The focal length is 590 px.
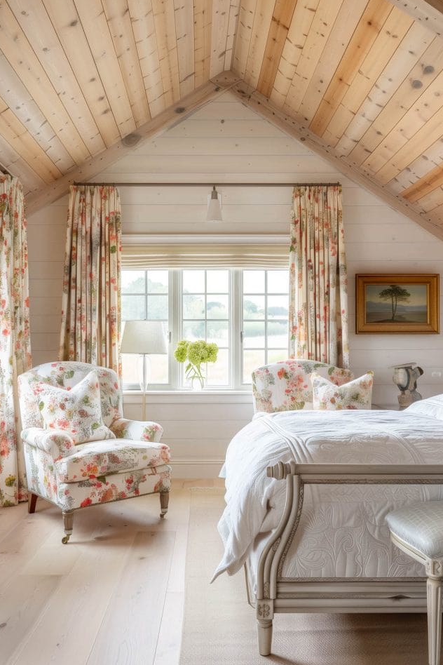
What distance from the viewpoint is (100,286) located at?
4.93 meters

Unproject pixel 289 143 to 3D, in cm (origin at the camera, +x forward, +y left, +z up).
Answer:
(515, -60, 165)

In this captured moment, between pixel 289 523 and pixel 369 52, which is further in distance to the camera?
pixel 369 52

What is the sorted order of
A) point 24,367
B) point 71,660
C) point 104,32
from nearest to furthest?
point 71,660 → point 104,32 → point 24,367

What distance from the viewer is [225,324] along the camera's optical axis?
5.23 metres

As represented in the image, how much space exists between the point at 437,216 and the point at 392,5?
2.17 meters

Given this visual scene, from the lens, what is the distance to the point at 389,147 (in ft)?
14.6

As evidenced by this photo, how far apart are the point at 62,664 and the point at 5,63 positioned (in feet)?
9.86

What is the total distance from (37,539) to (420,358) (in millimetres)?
3403

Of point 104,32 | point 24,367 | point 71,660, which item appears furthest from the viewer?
point 24,367

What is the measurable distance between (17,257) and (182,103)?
1.97m

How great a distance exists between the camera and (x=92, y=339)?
4845 millimetres

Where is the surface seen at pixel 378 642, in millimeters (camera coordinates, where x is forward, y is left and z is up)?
(2273, -616, -1211)

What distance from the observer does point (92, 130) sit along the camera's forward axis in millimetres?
4588

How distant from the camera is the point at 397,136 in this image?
426 centimetres

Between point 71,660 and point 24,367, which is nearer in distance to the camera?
point 71,660

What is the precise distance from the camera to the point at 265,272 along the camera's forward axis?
5.26 m

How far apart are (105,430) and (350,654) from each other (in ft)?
7.48

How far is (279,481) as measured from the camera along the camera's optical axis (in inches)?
85.7

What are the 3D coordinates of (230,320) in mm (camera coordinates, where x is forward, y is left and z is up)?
(5229, -78, 109)

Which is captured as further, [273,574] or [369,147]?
[369,147]

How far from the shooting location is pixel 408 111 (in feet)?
12.9

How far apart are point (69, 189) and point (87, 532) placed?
289cm
